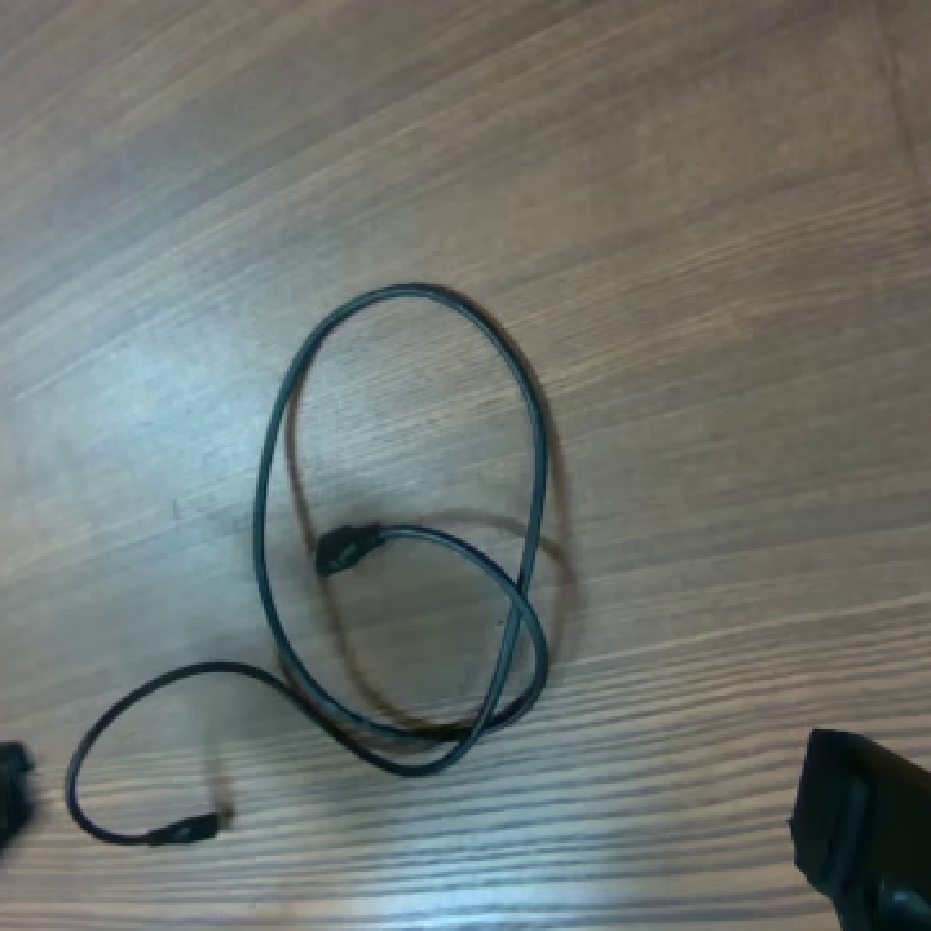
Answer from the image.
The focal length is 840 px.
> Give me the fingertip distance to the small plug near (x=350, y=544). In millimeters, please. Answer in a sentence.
From the end effector fingertips to the small plug near (x=350, y=544) it is 328 mm.
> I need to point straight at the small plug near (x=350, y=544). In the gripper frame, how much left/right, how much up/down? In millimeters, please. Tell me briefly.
Go 33 mm to the left and 140 mm down.
